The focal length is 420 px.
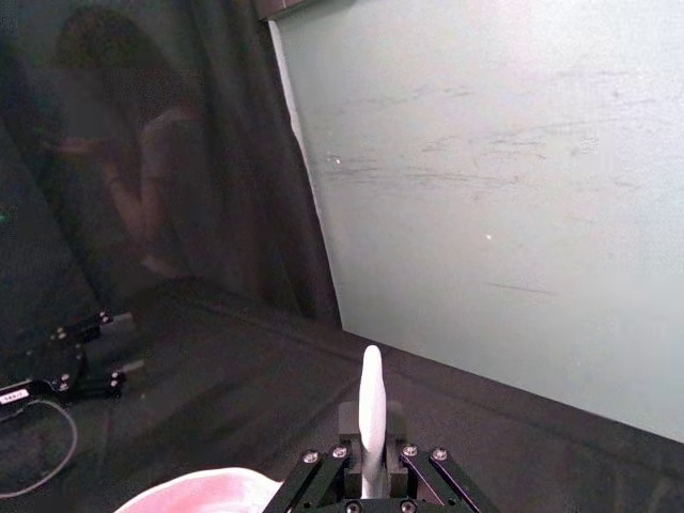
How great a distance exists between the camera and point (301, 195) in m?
0.94

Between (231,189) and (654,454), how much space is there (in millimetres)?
827

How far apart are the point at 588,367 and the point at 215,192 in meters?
0.79

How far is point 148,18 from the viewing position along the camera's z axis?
2.534 feet

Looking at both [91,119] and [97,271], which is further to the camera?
[97,271]

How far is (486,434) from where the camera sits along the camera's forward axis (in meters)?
0.38

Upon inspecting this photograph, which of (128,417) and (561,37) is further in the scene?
(561,37)

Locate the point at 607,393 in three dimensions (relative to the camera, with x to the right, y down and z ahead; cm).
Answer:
(44.3, 22.8, 69.4)

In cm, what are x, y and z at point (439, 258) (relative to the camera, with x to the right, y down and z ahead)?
(19.0, 0.2, 81.4)

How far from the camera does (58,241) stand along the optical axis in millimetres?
782

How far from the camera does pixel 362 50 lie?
29.60 inches

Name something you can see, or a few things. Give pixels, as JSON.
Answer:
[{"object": "spoon", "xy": [371, 384]}]

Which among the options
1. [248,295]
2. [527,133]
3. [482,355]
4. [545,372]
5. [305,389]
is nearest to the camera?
[305,389]

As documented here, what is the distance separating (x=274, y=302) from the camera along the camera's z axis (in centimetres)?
103.5

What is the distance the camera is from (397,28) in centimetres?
69.1

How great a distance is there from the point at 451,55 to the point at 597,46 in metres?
0.20

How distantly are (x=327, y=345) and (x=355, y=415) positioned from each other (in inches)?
16.77

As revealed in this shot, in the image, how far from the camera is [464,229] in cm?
75.4
